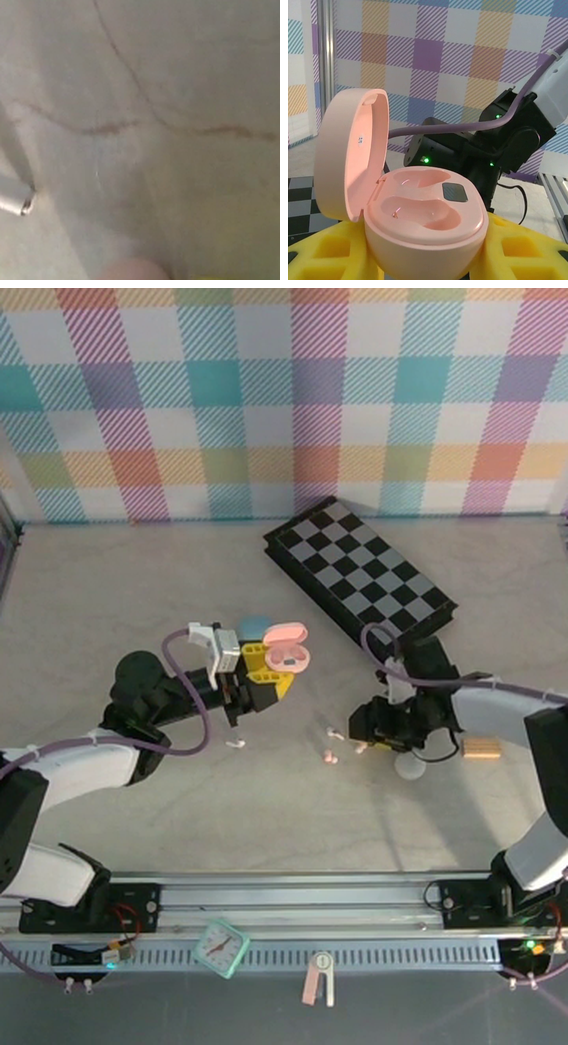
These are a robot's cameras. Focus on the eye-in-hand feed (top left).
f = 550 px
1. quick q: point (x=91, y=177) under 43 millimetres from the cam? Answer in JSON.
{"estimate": false}
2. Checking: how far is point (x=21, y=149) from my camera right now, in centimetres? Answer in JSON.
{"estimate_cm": 11.1}
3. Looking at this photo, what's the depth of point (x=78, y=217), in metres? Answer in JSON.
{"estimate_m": 0.108}
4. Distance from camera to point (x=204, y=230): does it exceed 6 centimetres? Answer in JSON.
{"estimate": true}
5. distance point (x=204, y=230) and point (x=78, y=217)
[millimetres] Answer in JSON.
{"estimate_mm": 27}
